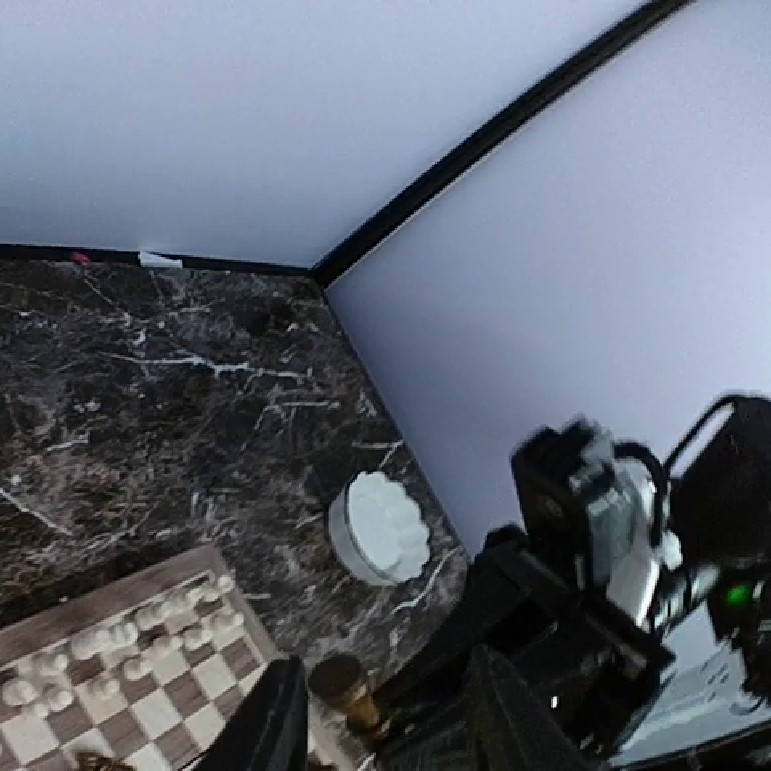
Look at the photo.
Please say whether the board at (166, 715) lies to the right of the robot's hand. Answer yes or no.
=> no
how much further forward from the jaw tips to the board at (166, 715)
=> 14.2 cm
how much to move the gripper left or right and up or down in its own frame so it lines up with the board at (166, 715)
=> left: 15.3 cm, then down: 26.2 cm
